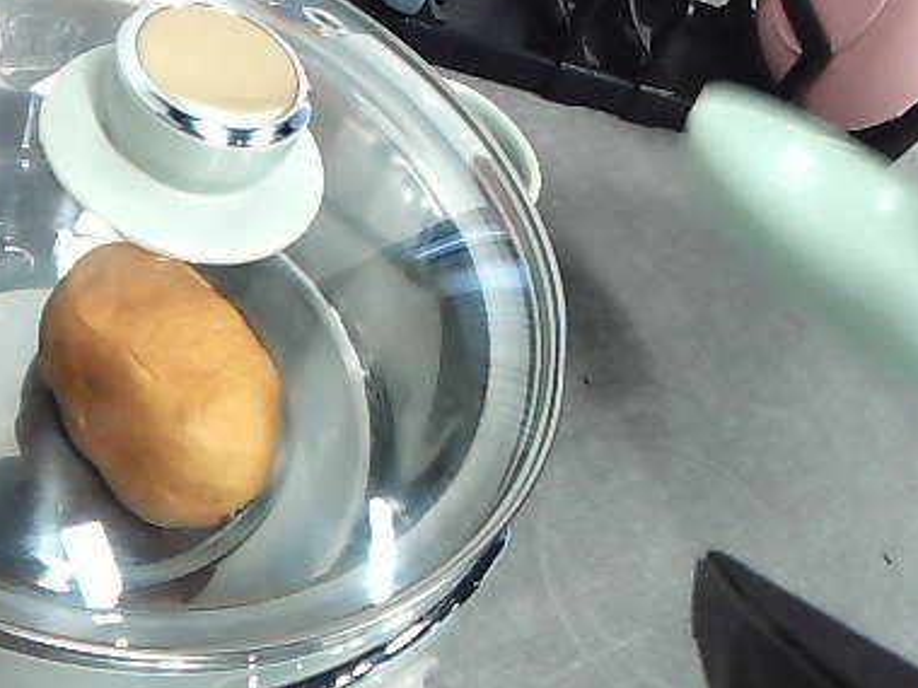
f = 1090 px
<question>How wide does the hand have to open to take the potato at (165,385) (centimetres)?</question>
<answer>Maybe 8.7 centimetres.</answer>
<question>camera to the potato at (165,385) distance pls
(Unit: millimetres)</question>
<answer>Estimated at 313 millimetres.</answer>
